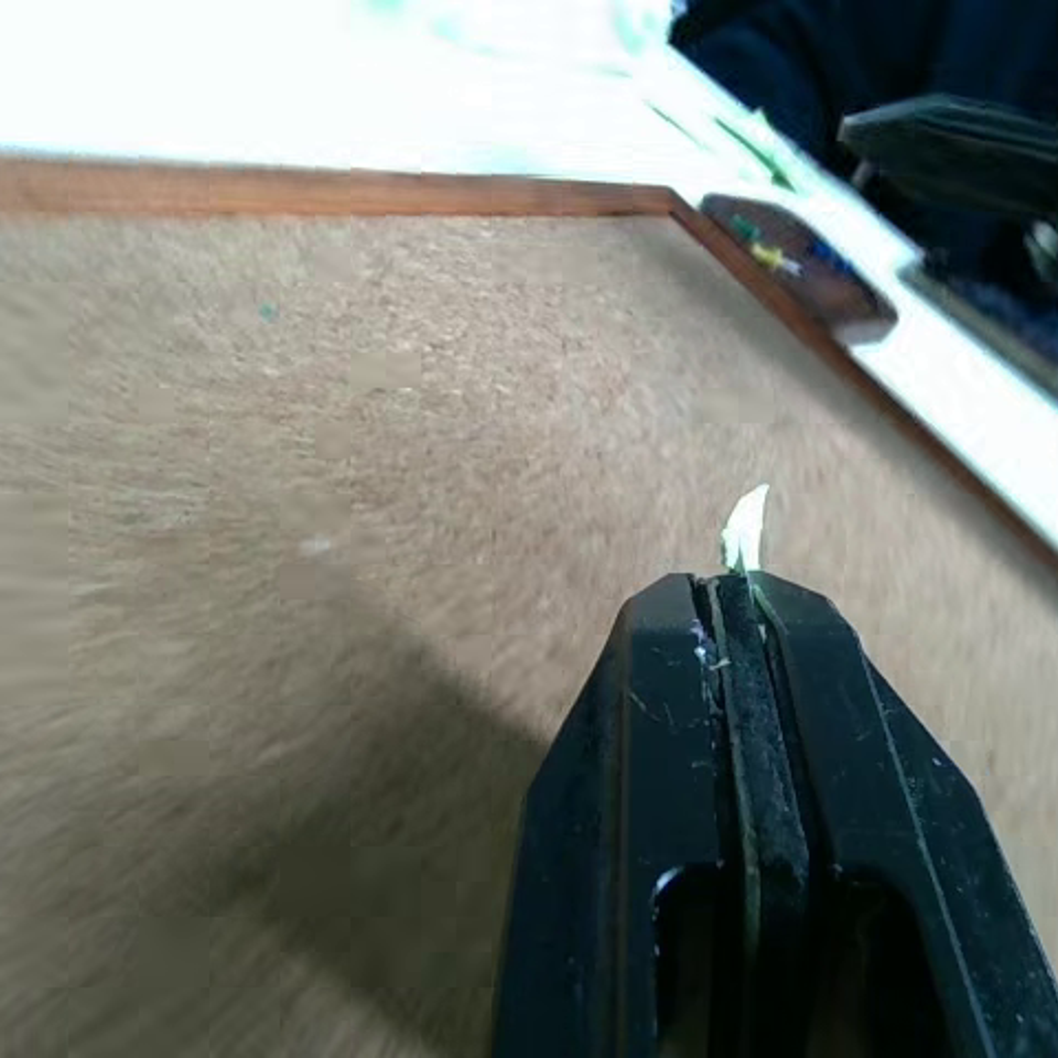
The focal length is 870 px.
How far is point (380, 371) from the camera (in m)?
0.193
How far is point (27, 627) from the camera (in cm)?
11.6
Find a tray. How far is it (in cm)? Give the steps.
Pixel: (805, 243)
Endpoints: (733, 197), (881, 339)
Size in the image = sqrt((881 - 733)^2 + (339 - 197)^2) = 205 px
Real size: about 9.7 cm
Depth = focal length * real size / size in the image = 870 * 9.7 / 205 = 41.2 cm
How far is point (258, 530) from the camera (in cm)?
14.6
